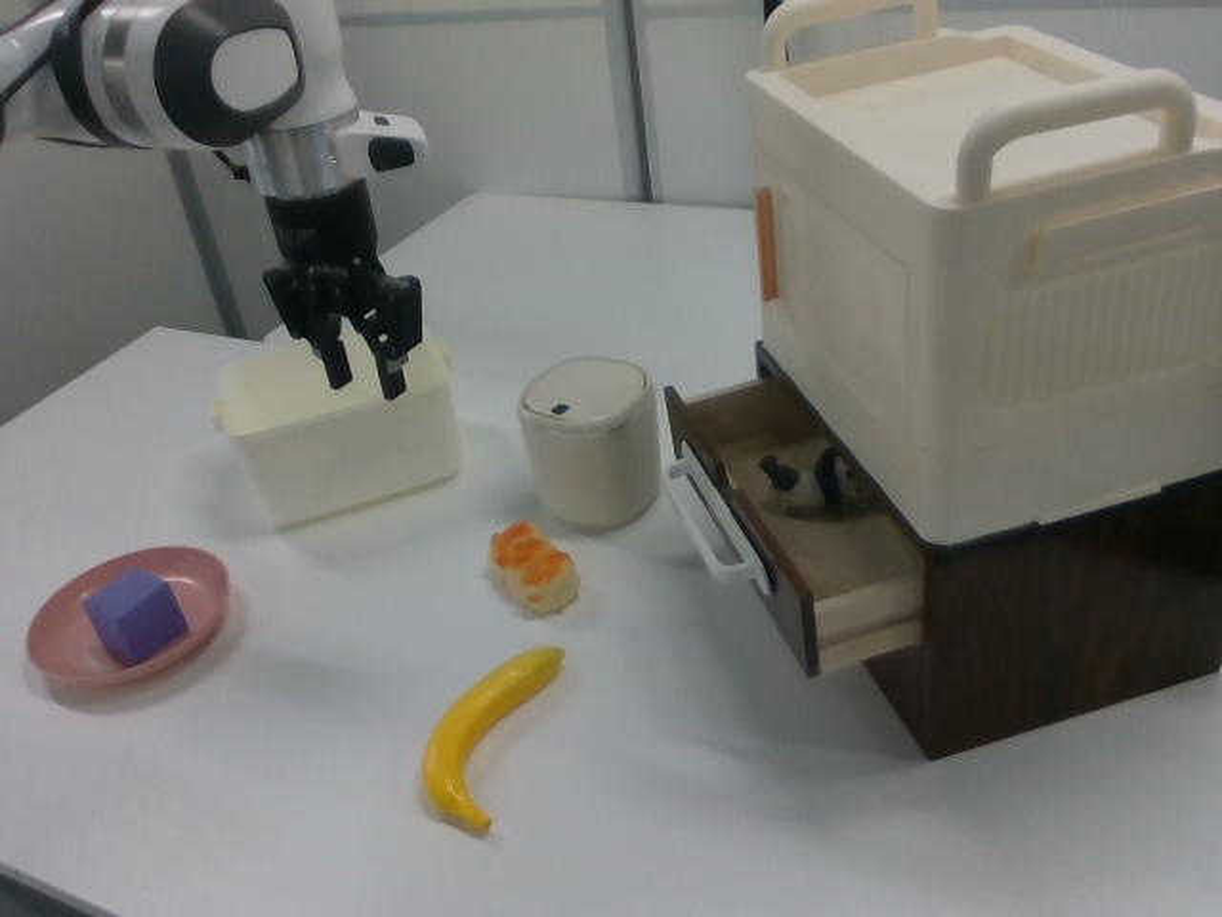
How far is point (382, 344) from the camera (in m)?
0.901
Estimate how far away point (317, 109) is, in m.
0.799
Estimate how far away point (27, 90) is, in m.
0.732
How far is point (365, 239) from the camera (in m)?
0.865
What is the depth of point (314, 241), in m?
0.845
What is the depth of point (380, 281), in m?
0.873
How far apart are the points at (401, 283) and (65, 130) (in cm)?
24.3
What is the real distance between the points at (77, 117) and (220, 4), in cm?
12.2
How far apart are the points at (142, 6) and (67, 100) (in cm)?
8.2
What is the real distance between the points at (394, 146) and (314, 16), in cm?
10.1
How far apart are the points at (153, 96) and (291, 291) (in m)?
0.246
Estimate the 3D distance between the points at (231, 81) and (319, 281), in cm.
20.5
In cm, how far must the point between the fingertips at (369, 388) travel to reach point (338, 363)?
3.3
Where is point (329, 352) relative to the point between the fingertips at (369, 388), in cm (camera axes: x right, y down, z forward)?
-3.1, -2.9, -0.8
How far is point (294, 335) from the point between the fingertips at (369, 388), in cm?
7.3
